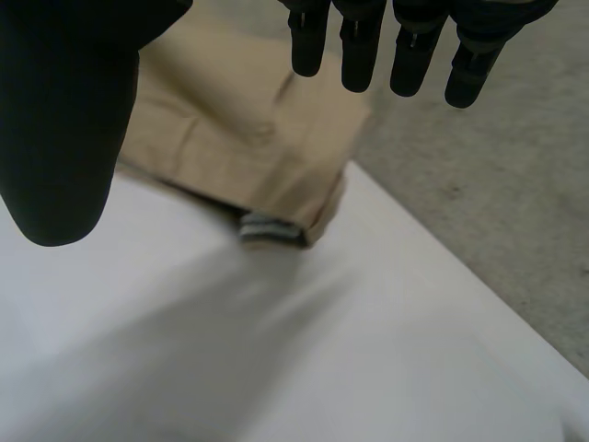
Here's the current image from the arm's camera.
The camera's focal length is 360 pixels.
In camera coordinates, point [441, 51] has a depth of 53.1 centimeters.
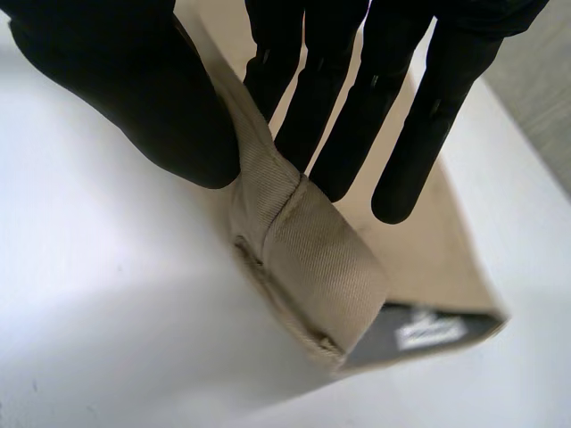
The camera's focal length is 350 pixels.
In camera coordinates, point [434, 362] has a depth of 28.2 centimeters.
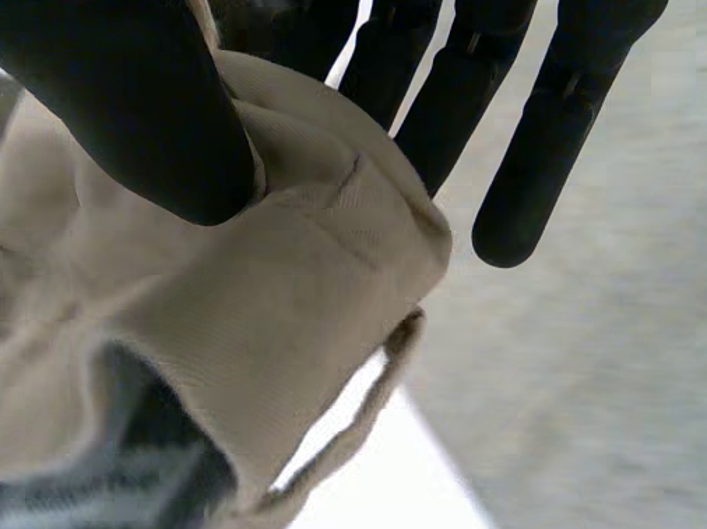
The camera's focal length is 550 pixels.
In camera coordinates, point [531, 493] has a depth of 56.5 centimeters.
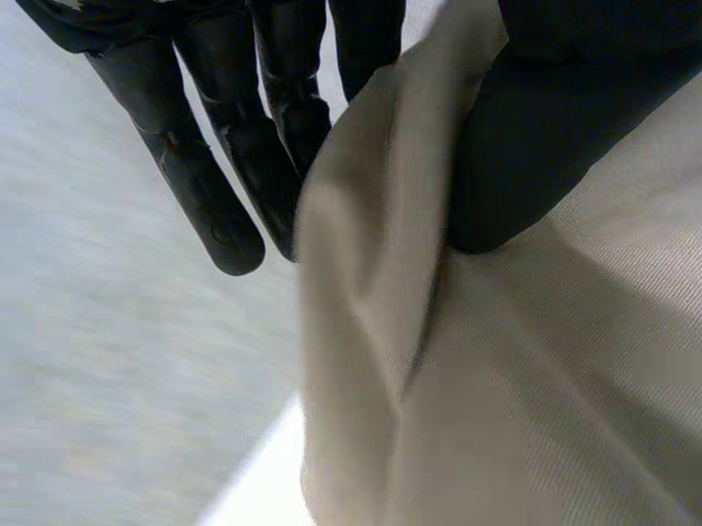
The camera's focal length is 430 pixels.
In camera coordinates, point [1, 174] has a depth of 43.1 centimeters.
